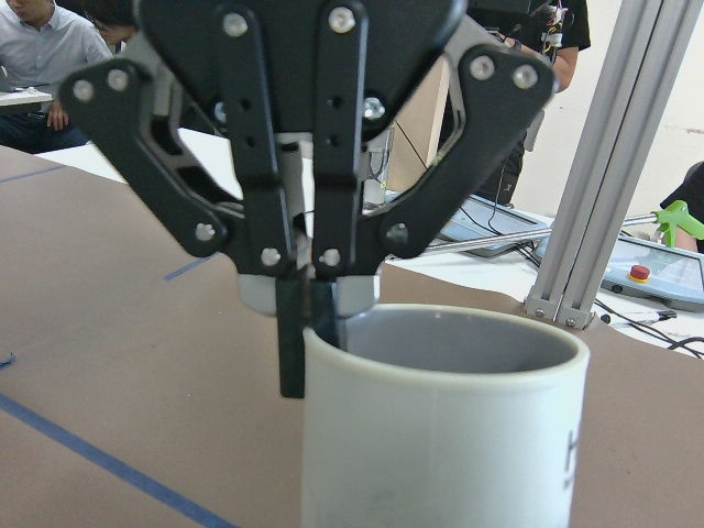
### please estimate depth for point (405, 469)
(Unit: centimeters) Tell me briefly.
In this image, the depth of point (405, 469) is roughly 10.7 centimeters.

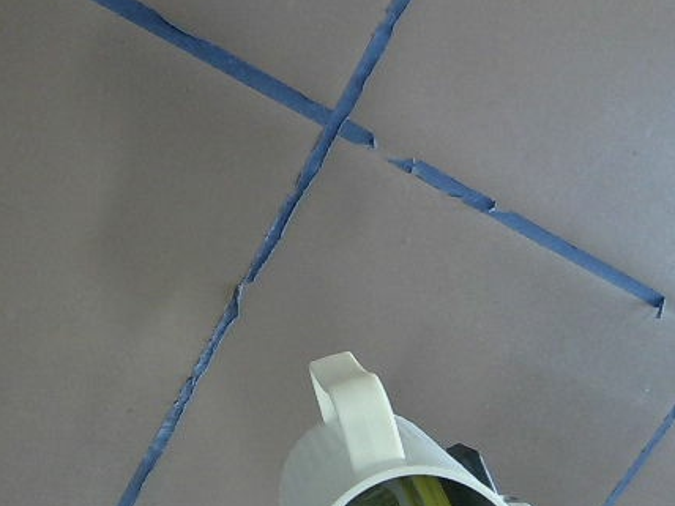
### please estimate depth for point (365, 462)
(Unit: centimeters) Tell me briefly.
In this image, the depth of point (365, 462) is roughly 25.4 centimeters.

